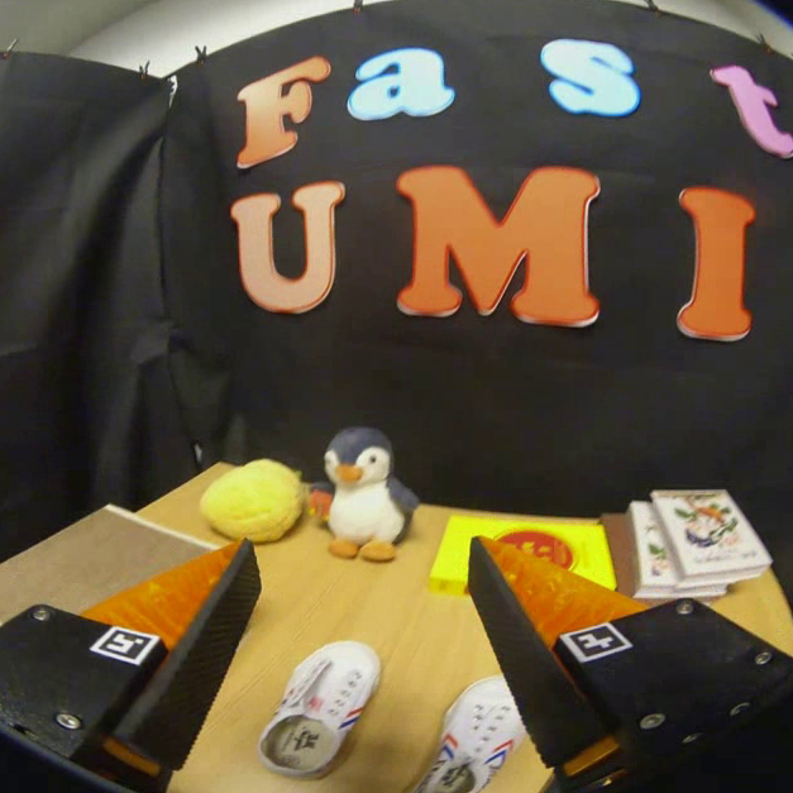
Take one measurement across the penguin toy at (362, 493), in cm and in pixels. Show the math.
Physical size: about 11.7 cm
Edges: (332, 494), (411, 493)
Size in pixels = sqrt((411 - 332)^2 + (494 - 493)^2) = 79 px
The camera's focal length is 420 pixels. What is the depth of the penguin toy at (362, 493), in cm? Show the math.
Distance = focal length * physical size / size in pixels = 420 * 11.7 / 79 = 62.2 cm
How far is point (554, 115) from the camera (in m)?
0.547
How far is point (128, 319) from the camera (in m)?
0.997
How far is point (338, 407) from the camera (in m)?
0.918
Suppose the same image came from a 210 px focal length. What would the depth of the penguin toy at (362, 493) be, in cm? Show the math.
Distance = focal length * physical size / size in pixels = 210 * 11.7 / 79 = 31.1 cm
